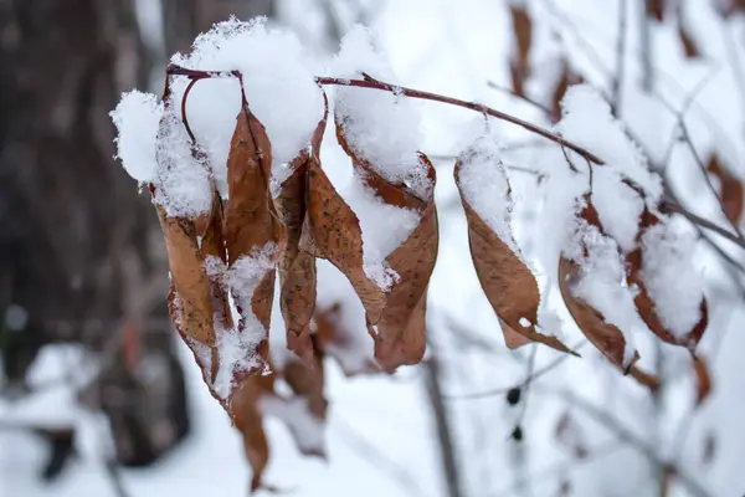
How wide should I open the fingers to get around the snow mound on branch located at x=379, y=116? Roughly 1.8 centimetres
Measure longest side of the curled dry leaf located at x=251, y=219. Roughly 5.6 centimetres
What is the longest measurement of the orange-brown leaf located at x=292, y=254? Roughly 5.6 centimetres
